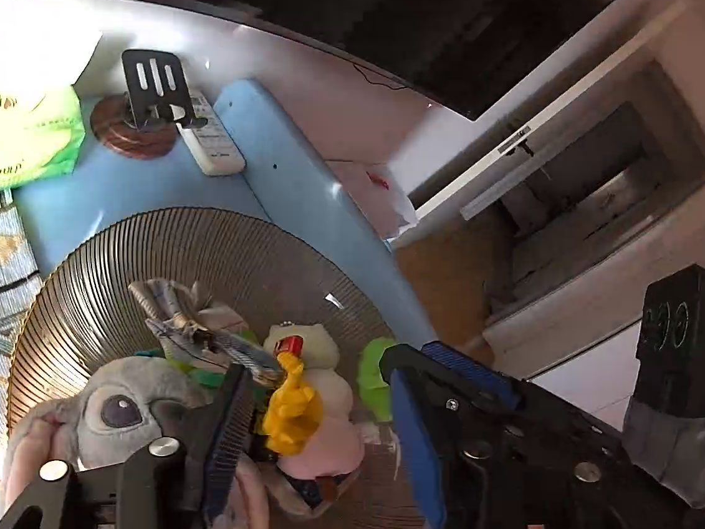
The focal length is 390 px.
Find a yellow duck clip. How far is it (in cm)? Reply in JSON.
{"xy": [292, 411], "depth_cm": 20.0}
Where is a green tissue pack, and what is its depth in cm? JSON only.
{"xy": [5, 143], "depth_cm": 17.6}
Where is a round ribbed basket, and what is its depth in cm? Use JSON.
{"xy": [124, 267], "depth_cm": 19.7}
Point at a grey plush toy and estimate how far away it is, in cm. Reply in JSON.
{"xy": [118, 411], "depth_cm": 13.5}
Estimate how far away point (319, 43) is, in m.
0.296
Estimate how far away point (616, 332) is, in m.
1.452
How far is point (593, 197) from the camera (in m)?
3.150
